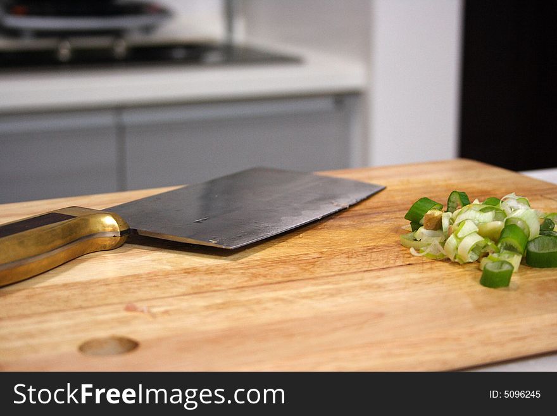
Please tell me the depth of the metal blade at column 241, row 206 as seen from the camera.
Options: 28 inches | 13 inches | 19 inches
28 inches
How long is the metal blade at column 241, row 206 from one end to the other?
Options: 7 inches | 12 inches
7 inches
